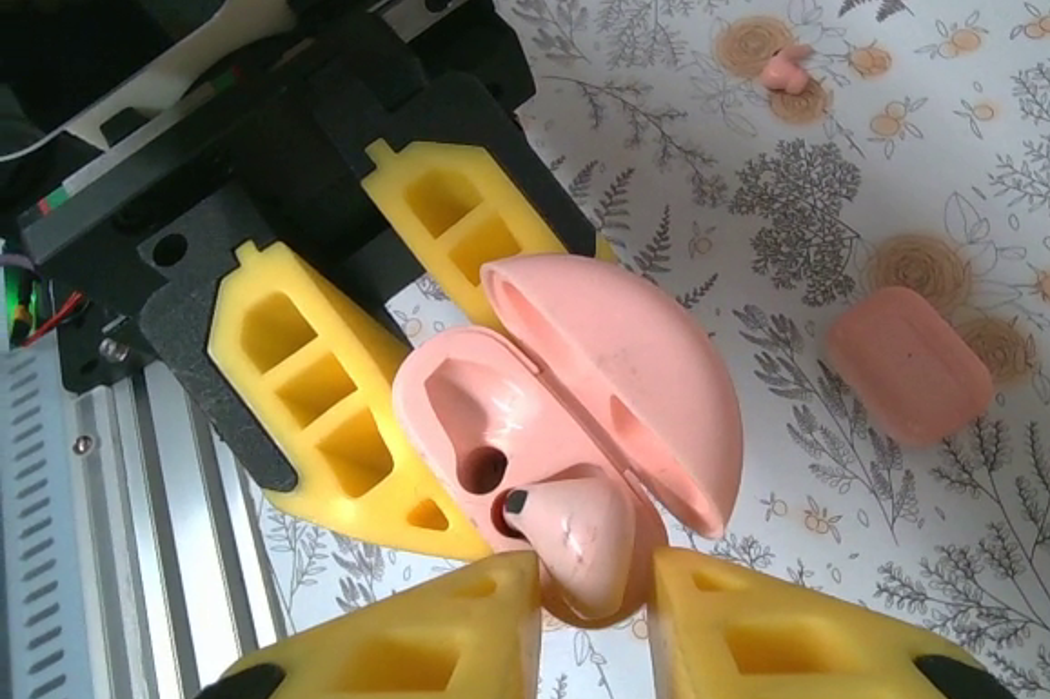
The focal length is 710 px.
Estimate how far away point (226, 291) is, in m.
0.111
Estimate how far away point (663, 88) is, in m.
0.366
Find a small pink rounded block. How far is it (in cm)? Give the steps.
Pixel: (921, 383)
Endpoints: (860, 304), (957, 428)
Apparent span = √((957 − 860)² + (428 − 304)²) = 157 px
True span ≈ 5.8 cm
Depth = focal length × true span / apparent span = 710 × 5.8 / 157 = 26.2 cm
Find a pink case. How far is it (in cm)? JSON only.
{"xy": [611, 385], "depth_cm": 8.6}
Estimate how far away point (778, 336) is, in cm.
30.2
